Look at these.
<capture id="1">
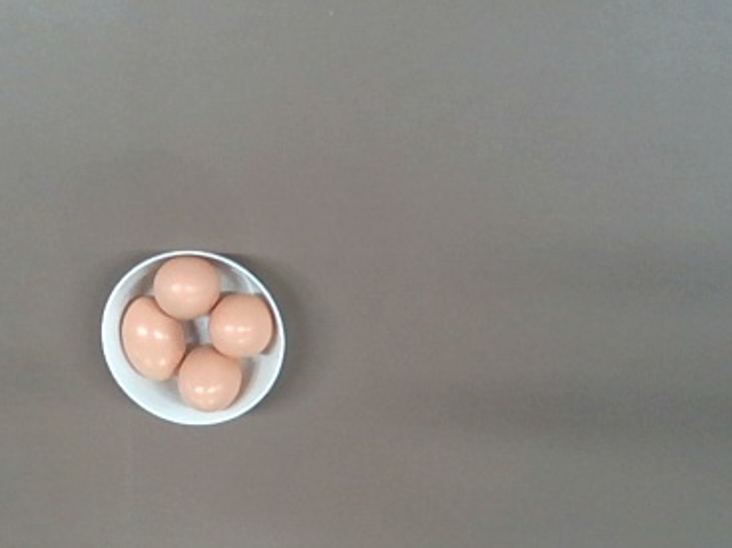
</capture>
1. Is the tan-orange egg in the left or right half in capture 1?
left
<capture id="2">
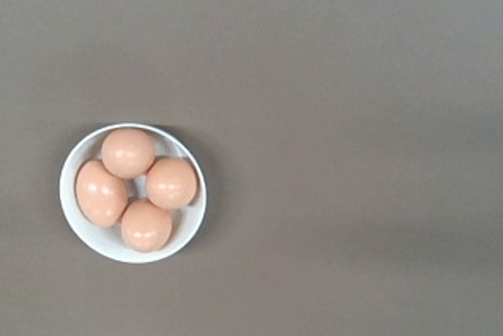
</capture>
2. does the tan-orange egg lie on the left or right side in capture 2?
left
